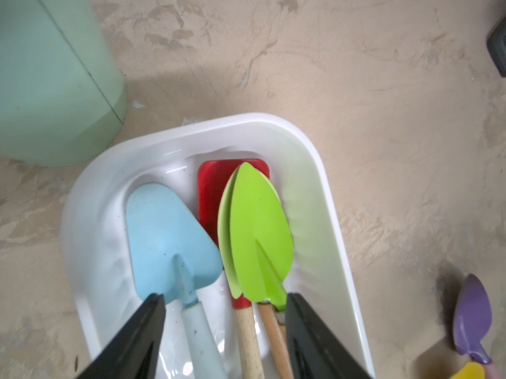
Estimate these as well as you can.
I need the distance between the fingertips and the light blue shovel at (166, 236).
about 88 millimetres
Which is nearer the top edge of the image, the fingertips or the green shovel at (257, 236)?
the green shovel at (257, 236)
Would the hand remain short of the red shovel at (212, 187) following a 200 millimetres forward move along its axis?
no
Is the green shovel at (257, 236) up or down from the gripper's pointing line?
down
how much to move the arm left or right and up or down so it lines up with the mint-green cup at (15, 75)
left by 72 millimetres and up by 86 millimetres
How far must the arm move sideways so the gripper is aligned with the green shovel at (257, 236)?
right by 25 millimetres
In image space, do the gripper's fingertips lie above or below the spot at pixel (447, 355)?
above
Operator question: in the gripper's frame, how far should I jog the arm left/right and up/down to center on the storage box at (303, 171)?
right by 59 millimetres and up by 23 millimetres
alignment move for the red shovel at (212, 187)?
left by 12 millimetres and up by 7 millimetres
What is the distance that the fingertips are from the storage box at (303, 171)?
about 107 millimetres
